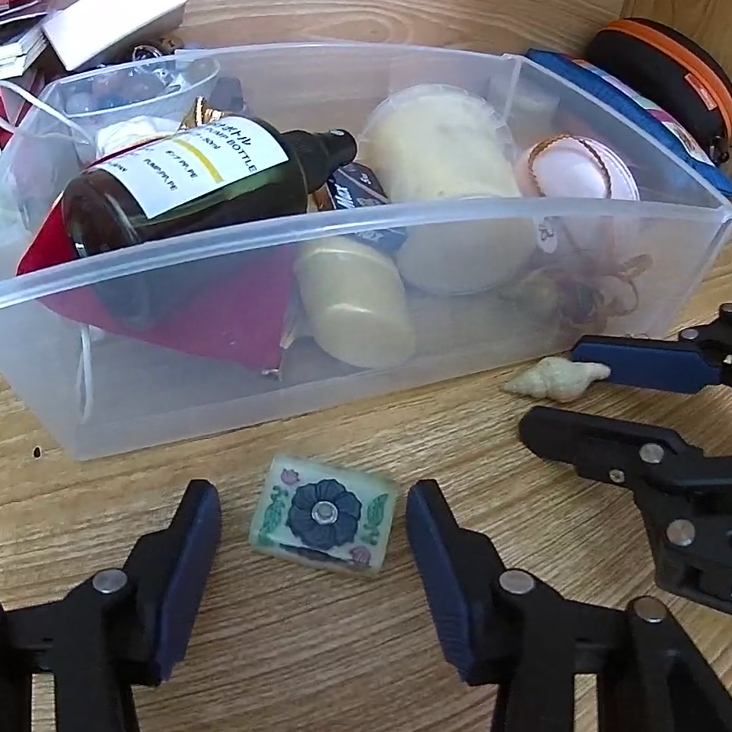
Determine the physical width of the dark flower near (326, 512). Use inches. 0.7
Estimate the distance from the camera to the dark flower near (326, 512). Use inches. 4.5
What distance separates the white label near (170, 172) from the dark flower near (326, 512)? Use inches. 3.5
